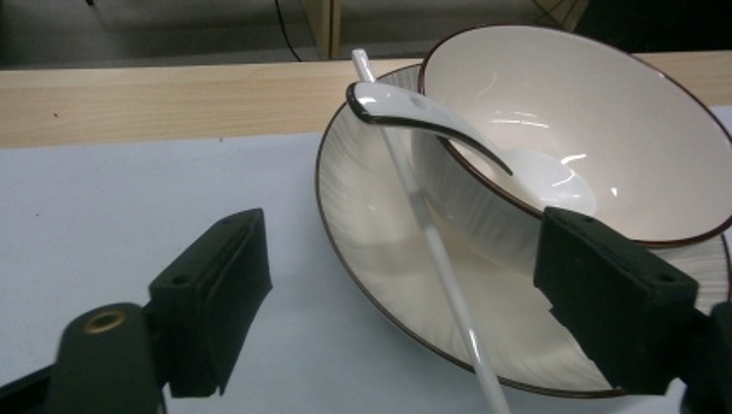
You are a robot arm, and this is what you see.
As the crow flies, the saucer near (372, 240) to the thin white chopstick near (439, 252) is 41 millimetres.
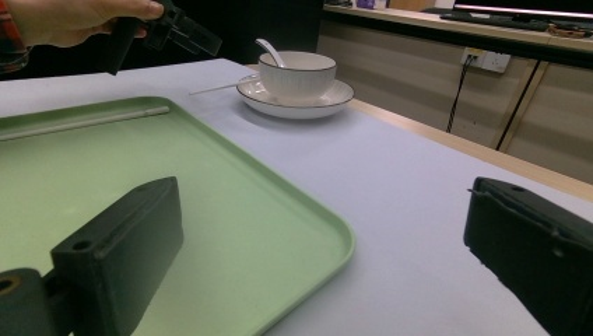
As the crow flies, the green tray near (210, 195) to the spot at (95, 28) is 265 millimetres.
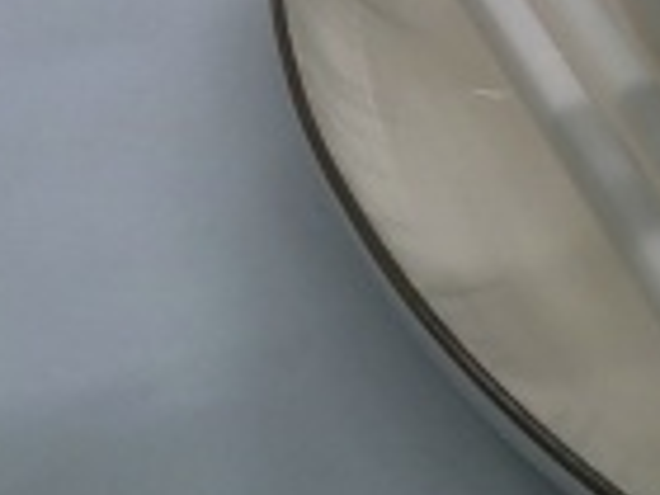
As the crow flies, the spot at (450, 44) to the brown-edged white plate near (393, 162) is 28 millimetres.
